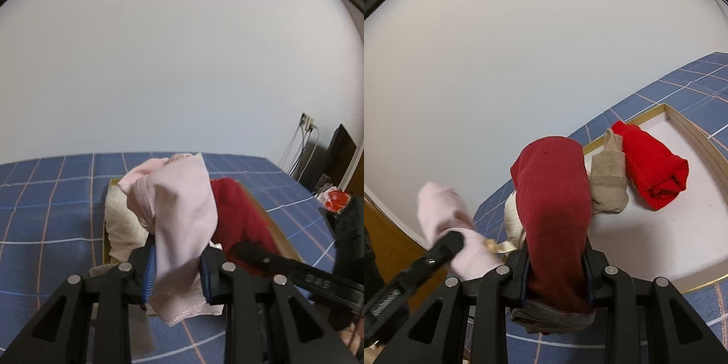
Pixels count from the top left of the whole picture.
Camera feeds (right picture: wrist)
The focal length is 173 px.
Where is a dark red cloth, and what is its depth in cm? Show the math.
Pixel: (555, 207)
Opposite edges: (524, 231), (590, 221)
Apparent size = sqrt((590 - 524)^2 + (231 - 221)^2) = 67 px
Real size ≈ 3.6 cm
Distance from the camera = focal length * real size / apparent size = 173 * 3.6 / 67 = 9.3 cm
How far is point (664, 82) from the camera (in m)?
0.326
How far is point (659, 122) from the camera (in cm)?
24.2
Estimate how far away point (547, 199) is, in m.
0.090
